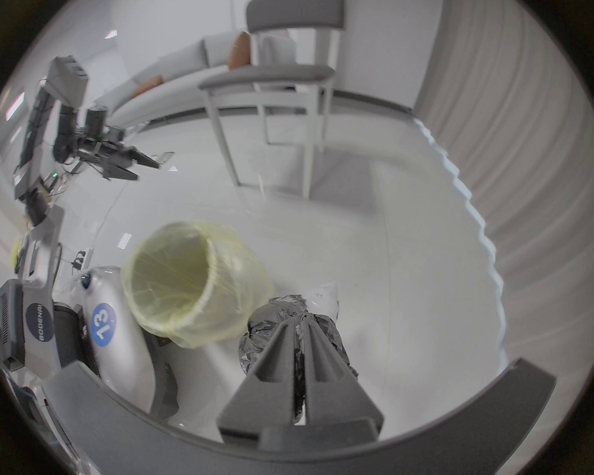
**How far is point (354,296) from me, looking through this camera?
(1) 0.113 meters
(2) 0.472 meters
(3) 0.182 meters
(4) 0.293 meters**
2

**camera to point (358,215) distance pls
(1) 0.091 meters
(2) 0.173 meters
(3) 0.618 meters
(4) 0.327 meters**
3

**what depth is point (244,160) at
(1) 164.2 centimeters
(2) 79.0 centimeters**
2

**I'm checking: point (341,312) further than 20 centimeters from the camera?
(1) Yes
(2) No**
1

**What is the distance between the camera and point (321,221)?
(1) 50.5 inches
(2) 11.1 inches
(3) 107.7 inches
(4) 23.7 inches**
4

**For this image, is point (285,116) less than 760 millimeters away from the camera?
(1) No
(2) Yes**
1

